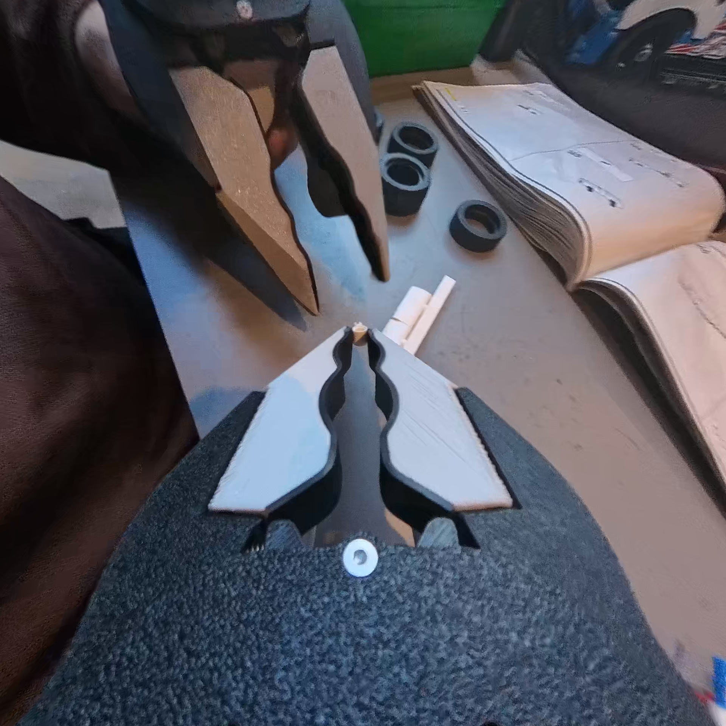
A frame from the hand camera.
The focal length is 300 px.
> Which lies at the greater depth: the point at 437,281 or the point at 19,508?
The point at 437,281
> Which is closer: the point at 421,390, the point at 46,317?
The point at 421,390
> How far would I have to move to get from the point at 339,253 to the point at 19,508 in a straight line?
0.200 meters
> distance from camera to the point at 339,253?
0.214 meters
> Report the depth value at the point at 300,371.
0.105 meters
